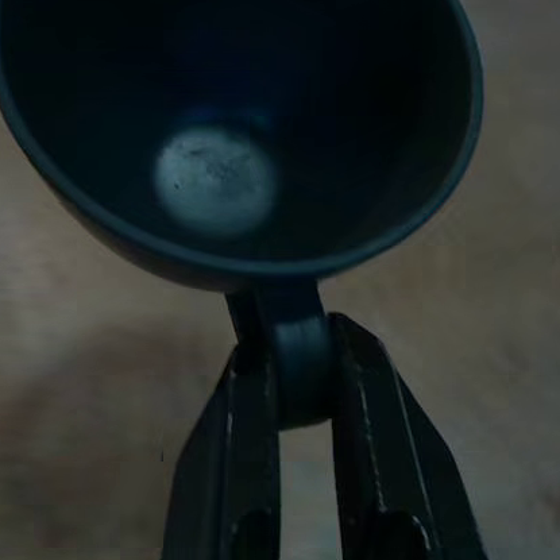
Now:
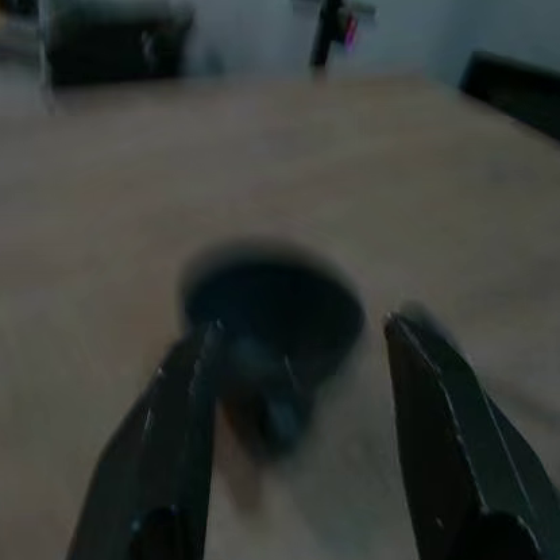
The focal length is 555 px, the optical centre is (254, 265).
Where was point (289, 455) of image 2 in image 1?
moved
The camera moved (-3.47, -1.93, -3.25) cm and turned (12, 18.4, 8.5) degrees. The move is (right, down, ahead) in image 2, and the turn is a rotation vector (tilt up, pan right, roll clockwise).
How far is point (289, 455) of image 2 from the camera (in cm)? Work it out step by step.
Same point in image 1: it moved, so can't triangulate
Estimated depth ≈ 24.8 cm
